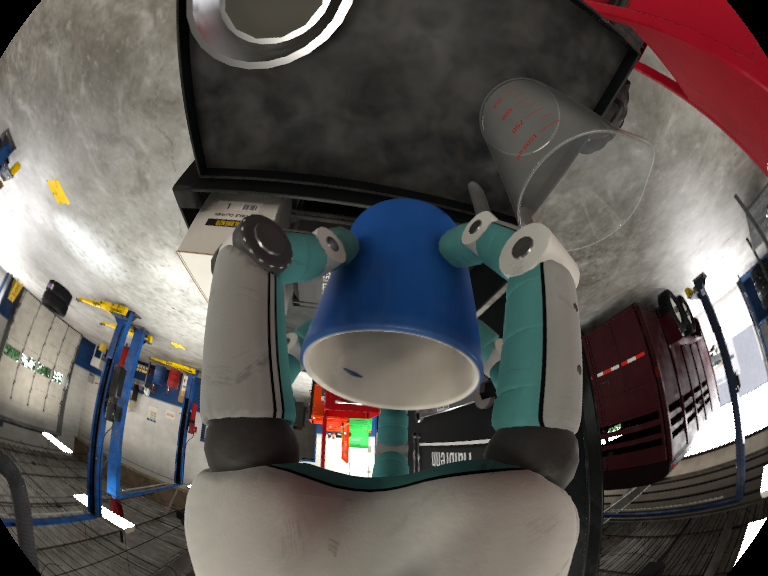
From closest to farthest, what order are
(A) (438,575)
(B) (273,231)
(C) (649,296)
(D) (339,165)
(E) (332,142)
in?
(A) (438,575)
(B) (273,231)
(E) (332,142)
(D) (339,165)
(C) (649,296)

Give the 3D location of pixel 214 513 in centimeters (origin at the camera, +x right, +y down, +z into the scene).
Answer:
(-2.4, 3.2, 2.3)

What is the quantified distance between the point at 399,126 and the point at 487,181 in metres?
0.133

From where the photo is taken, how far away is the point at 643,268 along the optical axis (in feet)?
6.405

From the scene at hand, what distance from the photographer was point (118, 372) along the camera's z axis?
94.78 inches

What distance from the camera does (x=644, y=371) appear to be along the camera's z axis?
6.047 feet

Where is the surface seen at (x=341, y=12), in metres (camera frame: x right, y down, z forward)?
(-0.033, -0.211, 0.127)

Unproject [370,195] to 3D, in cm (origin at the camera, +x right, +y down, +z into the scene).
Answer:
(-1.6, -11.2, 31.4)

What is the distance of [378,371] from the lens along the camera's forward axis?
152 mm

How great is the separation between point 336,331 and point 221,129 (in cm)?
30.2

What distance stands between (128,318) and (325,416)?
149.23 inches

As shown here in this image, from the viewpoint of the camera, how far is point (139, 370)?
5.887m

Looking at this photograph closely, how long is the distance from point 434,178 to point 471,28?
186 millimetres

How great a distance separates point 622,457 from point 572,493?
11.052 feet

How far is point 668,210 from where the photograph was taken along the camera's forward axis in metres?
1.275

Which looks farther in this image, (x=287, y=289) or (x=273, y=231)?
(x=287, y=289)

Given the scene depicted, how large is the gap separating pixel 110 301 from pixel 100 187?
290.4 cm

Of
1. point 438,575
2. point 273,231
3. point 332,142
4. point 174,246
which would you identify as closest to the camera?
point 438,575

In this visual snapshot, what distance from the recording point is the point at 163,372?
6.347 metres

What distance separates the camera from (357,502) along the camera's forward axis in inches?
1.29

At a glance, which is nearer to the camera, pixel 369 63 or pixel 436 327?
pixel 436 327

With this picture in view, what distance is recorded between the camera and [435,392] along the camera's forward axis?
0.440ft

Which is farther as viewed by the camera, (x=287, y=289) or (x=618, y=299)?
(x=618, y=299)
